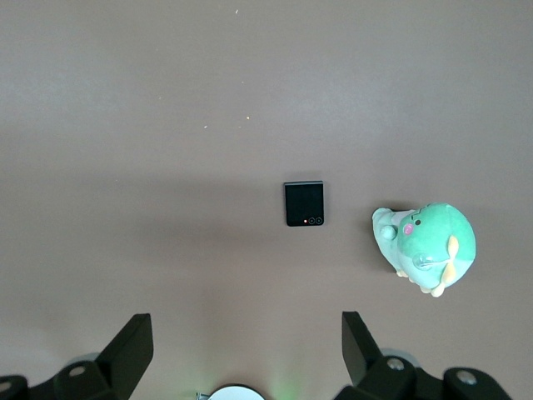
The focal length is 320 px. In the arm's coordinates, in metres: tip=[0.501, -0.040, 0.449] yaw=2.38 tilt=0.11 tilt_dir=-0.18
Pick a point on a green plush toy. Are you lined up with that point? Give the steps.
Green plush toy: pixel (428, 242)
Where the gripper would land: (281, 190)
Error right in the picture ~ 0.208 m
Error up in the picture ~ -0.046 m
Picture right, in the arm's axes = (cos(yaw), sin(yaw)) = (cos(2.38), sin(2.38)) = (-0.724, 0.690)
Picture up, in the arm's axes = (-sin(yaw), cos(yaw)) = (-0.690, -0.724)
Move = error right * picture right + error up * picture up = 0.208 * (-0.724, 0.690) + (-0.046) * (-0.690, -0.724) = (-0.119, 0.177) m
New position = tip + move = (0.501, -0.040) + (-0.119, 0.177) = (0.382, 0.137) m
Distance to move = sqrt((-0.119)**2 + 0.177**2) = 0.213 m
Lined up (within 0.02 m)? 0.213 >= 0.02, so no
